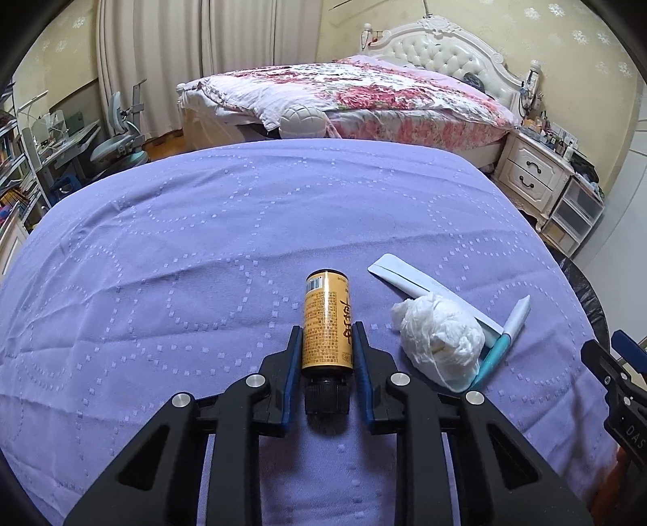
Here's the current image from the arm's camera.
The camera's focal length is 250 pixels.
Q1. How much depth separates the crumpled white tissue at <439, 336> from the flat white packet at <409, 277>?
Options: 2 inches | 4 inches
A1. 2 inches

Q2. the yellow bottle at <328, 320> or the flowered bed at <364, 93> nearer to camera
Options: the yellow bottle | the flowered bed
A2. the yellow bottle

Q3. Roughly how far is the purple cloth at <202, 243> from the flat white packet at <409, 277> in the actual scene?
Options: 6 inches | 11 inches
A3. 6 inches

